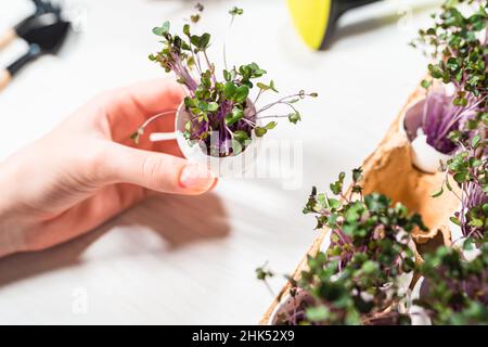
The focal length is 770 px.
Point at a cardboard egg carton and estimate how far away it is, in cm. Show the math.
Position in the image: (397, 189)
Edge pixels: (269, 323), (423, 91)
Size in pixels = sqrt((423 - 269)**2 + (323 - 91)**2) = 278 px
Actual size ~ 14.7 cm
Distance = focal length * actual size / size in pixels = 770 * 14.7 / 278 = 40.7 cm
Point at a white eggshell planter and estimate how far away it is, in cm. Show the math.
Position in the image: (202, 154)
Edge pixels: (153, 133), (253, 165)
Size in pixels = sqrt((253 - 153)**2 + (165 - 133)**2) = 105 px
Actual size ~ 5.1 cm
Distance = focal length * actual size / size in pixels = 770 * 5.1 / 105 = 37.4 cm
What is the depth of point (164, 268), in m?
0.416
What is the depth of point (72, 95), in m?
0.478
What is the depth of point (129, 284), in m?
0.412
